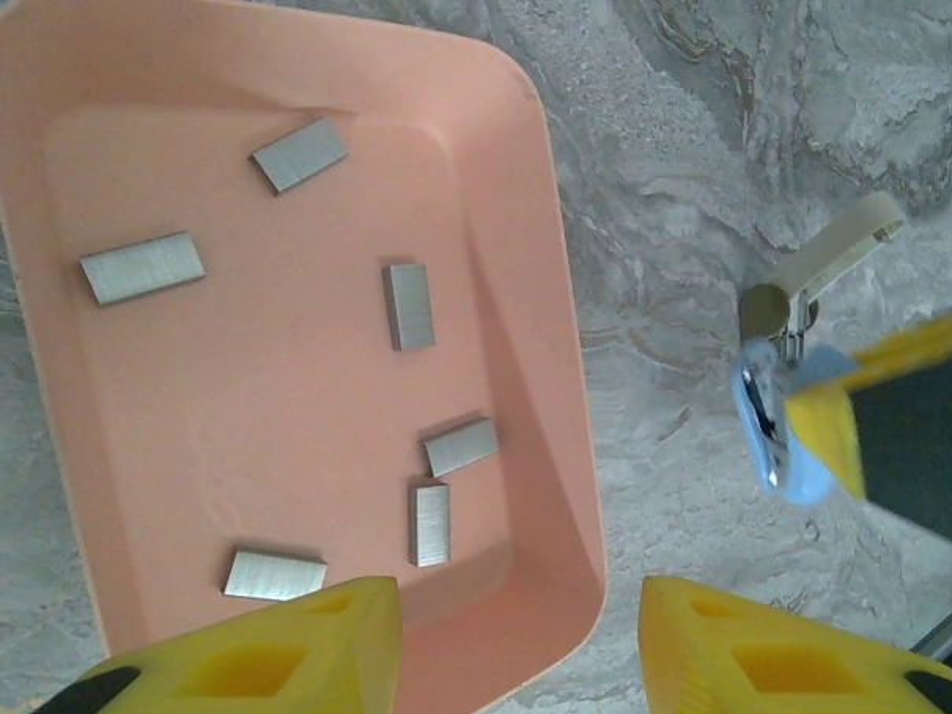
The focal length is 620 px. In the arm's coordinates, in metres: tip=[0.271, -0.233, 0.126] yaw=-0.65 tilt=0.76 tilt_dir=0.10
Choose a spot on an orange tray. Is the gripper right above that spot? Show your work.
Orange tray: at (269, 426)
Where the gripper would land: (307, 509)
Offset right in the image: about -0.012 m
Offset up in the image: about 0.025 m
Image right, in the arm's axes = (cos(yaw), sin(yaw)) = (cos(-0.65), sin(-0.65)) = (0.796, -0.605)
Image up, in the arm's axes = (-sin(yaw), cos(yaw)) = (0.605, 0.796)
Move = offset right * image right + offset up * image up = -0.012 * (0.796, -0.605) + 0.025 * (0.605, 0.796) = (0.006, 0.027) m
Target = tip + move = (0.271, -0.233) + (0.006, 0.027) = (0.277, -0.206) m
Length of the move = sqrt(0.006^2 + 0.027^2) = 0.028 m
Lined up (within 0.02 m)? 0.028 >= 0.02, so no
